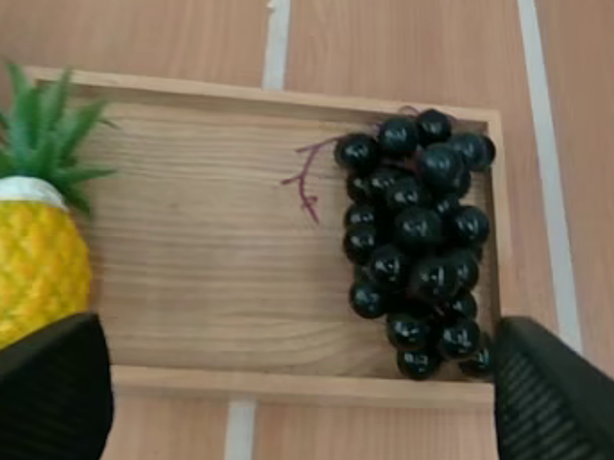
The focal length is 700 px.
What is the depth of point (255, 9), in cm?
43.7
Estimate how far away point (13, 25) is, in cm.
40.8
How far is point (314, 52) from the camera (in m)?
0.427
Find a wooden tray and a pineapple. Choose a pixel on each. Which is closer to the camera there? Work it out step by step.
Wooden tray: pixel (222, 283), depth ≈ 34.3 cm
Pineapple: pixel (15, 265), depth ≈ 27.6 cm
Depths: 27.6 < 34.3
Closer to the camera: pineapple
